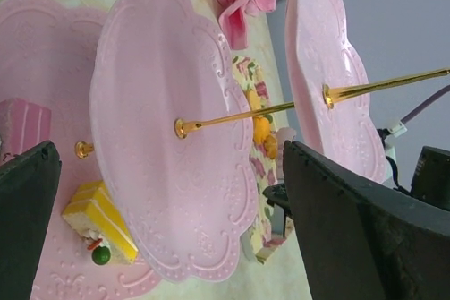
Which way across the photo must the yellow cake slice at (91, 215) be dragged so that it reaches the pink cake slice at (20, 117)? Answer right or left. left
From the camera's view, does the pink three-tier cake stand at (125, 70) sit to the right or to the left of the pink cake slice at (20, 117)? right
Moving 200 millimeters along the pointing direction, do the gripper's fingertips overshoot the pink three-tier cake stand at (125, 70)? (Y/N) Y
Say the robot moves its gripper 30 millimeters forward in the direction it's pointing. Would the fingertips end up short of where they'd be level with the pink cake slice at (20, 117)? (Y/N) Y
